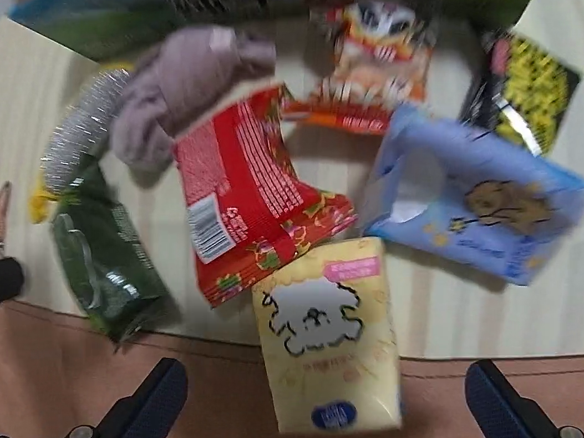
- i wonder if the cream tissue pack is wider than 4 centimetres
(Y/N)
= Y
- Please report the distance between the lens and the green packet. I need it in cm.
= 16.9
